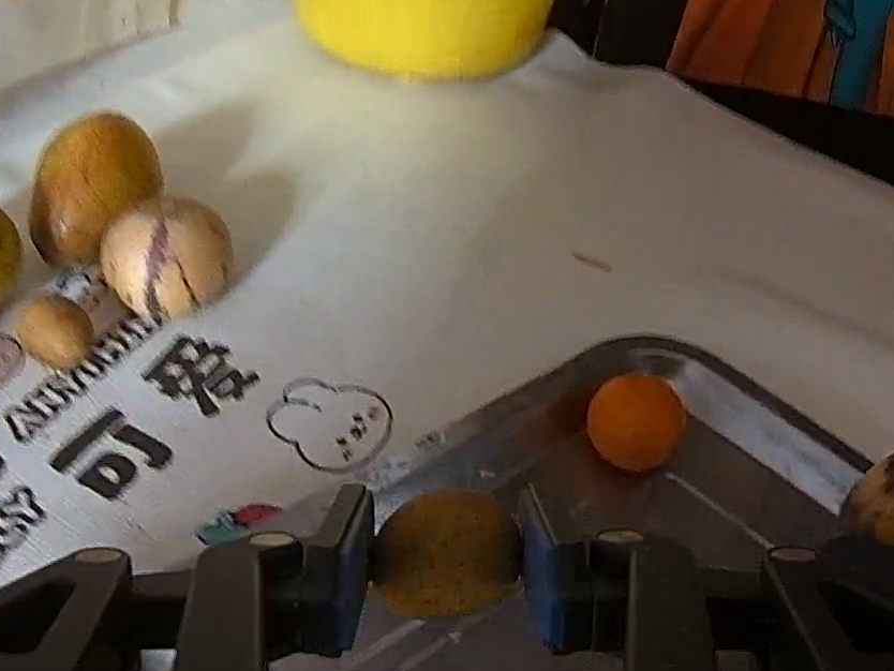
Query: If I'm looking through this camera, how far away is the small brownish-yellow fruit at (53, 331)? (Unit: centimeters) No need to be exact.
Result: 25
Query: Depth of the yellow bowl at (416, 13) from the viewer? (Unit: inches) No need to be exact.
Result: 17
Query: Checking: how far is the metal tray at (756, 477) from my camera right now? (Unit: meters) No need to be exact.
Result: 0.27
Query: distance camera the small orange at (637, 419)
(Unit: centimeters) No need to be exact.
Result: 26
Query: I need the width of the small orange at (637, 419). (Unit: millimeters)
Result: 33
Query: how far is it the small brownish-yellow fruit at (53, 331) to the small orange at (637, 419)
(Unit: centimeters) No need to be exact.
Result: 20
